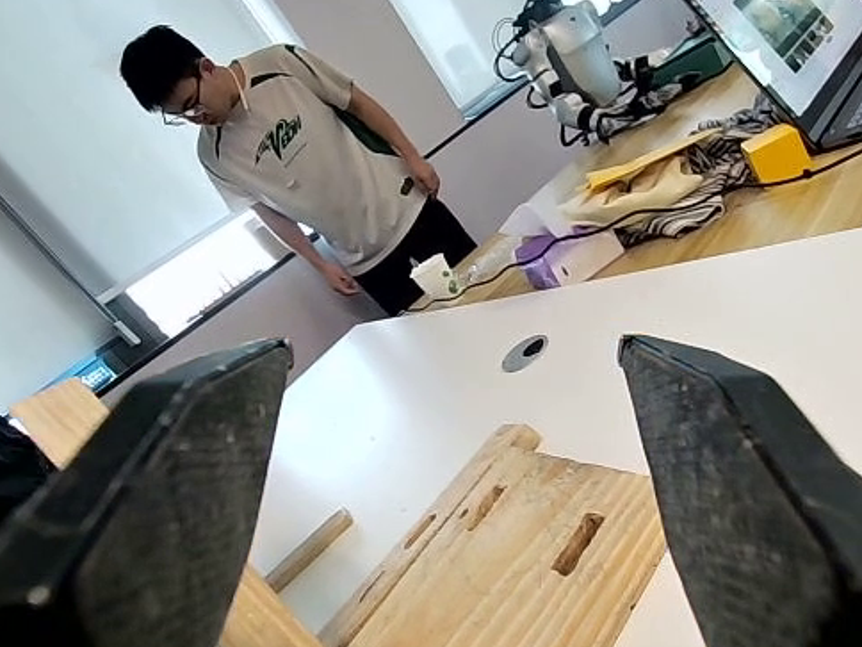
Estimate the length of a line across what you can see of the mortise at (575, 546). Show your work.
Actual size ≈ 3.8 cm
Edges: (559, 573), (596, 514)
Size in pixels = √((596 − 559)² + (573 − 514)²) = 70 px
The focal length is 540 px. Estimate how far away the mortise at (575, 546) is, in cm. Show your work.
Depth = focal length × actual size ÷ size in pixels = 540 × 3.8 ÷ 70 = 29.3 cm
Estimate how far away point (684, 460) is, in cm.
7.9
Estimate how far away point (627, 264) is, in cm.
63.5
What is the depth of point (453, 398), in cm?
58.6
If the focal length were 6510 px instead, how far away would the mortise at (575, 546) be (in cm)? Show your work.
Depth = focal length × actual size ÷ size in pixels = 6510 × 3.8 ÷ 70 = 353.4 cm
